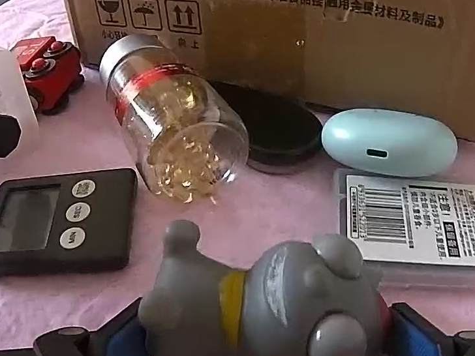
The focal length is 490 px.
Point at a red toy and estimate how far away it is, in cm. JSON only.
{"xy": [49, 68], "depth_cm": 23.9}
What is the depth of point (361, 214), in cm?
18.5
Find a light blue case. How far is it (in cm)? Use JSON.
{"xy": [389, 143], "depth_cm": 18.4}
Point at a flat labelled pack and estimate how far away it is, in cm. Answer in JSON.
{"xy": [441, 229], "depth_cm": 18.0}
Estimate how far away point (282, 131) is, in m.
0.22
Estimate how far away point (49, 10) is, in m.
0.36
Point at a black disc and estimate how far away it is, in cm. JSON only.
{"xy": [278, 133], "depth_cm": 21.7}
